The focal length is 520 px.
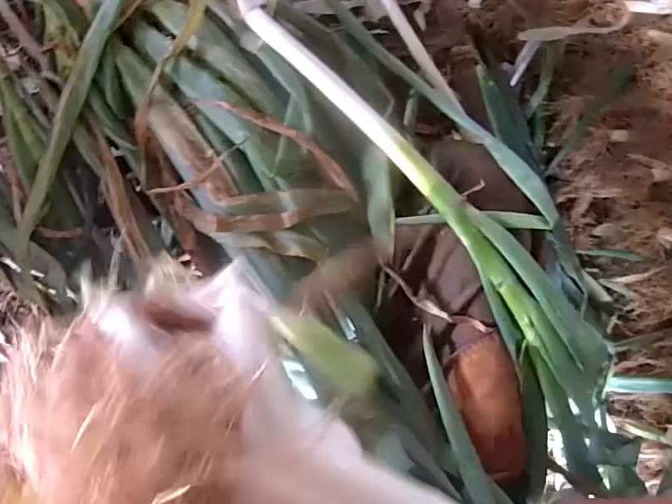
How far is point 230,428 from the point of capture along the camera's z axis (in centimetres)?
16.2

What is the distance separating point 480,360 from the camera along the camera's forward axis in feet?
1.488

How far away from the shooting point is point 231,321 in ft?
0.617

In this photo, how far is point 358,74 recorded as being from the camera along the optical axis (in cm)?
54.5

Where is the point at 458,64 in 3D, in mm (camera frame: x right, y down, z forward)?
(154, -241, 610)

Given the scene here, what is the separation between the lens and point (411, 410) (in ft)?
1.513

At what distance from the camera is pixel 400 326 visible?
0.503 meters

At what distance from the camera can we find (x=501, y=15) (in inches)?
37.68

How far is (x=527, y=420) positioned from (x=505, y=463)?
0.175ft

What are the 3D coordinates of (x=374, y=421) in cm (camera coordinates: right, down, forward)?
(3.5, 14.7, 43.3)

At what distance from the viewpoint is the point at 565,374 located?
433 mm

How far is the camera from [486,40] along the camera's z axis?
0.966 meters

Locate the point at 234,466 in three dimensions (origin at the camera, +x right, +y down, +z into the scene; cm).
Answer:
(-3.5, 7.3, 16.4)
